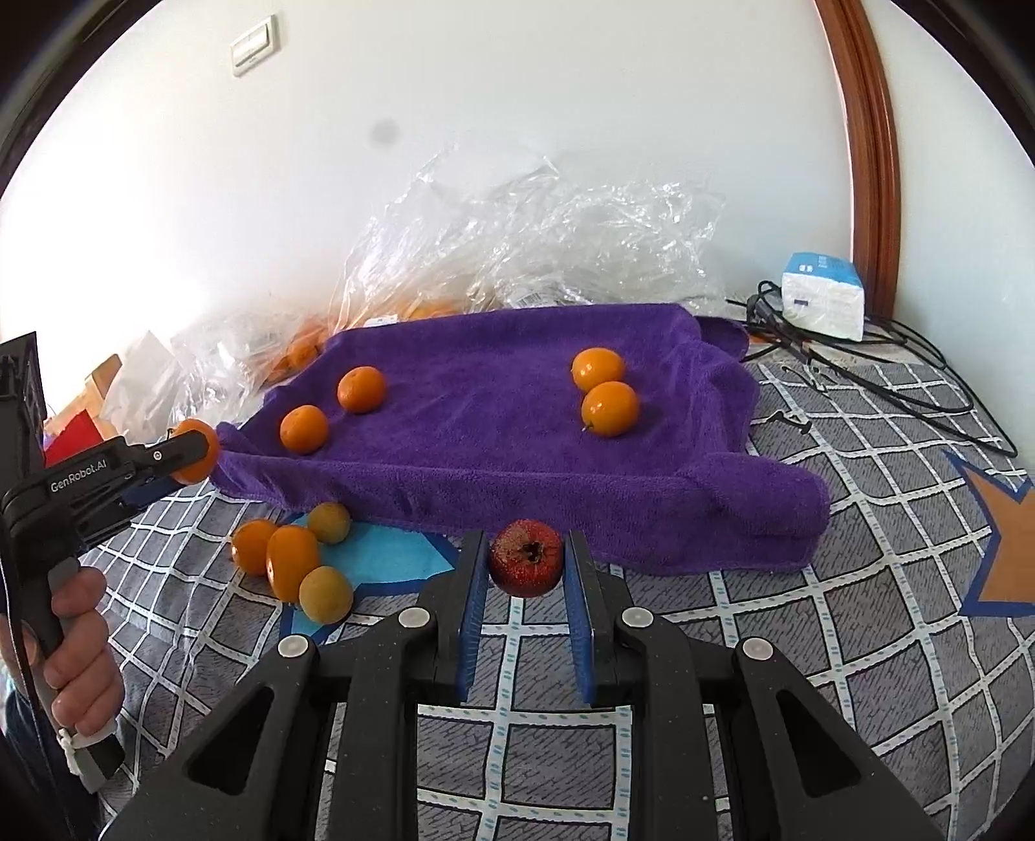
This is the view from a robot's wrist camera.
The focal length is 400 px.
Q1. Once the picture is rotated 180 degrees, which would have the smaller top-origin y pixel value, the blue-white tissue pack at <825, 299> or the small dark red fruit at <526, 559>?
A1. The small dark red fruit

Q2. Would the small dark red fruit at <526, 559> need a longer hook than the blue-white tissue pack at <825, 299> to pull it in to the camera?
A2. No

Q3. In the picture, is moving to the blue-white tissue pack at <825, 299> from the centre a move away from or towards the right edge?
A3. Towards

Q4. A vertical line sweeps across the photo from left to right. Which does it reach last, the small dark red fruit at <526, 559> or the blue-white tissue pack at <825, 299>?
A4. The blue-white tissue pack

